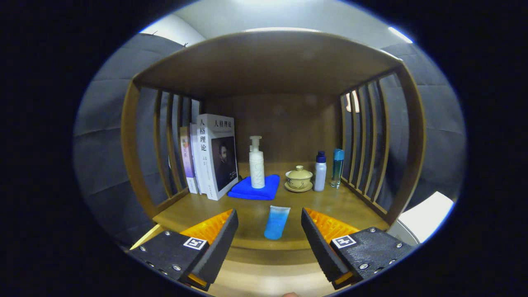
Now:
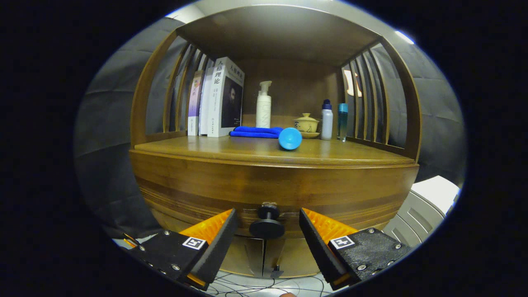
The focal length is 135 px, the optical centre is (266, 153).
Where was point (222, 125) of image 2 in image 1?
[219, 188]
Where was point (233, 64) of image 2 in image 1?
[217, 117]
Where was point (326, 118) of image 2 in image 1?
[320, 173]
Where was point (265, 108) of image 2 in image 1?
[257, 166]
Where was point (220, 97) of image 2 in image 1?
[211, 164]
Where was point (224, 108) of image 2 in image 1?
[217, 172]
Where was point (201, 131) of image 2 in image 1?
[201, 192]
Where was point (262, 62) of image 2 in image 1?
[251, 100]
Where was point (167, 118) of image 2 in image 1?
[167, 187]
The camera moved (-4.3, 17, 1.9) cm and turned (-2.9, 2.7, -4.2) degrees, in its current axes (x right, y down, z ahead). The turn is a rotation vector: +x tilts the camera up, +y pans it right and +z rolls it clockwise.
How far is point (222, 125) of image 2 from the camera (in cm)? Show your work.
Match in image 1: (219, 188)
Lens distortion: too large to triangulate
Depth by eye: about 33.8 cm
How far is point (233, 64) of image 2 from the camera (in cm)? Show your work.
Match in image 1: (217, 117)
Lens distortion: too large to triangulate
Depth by eye: about 32.0 cm
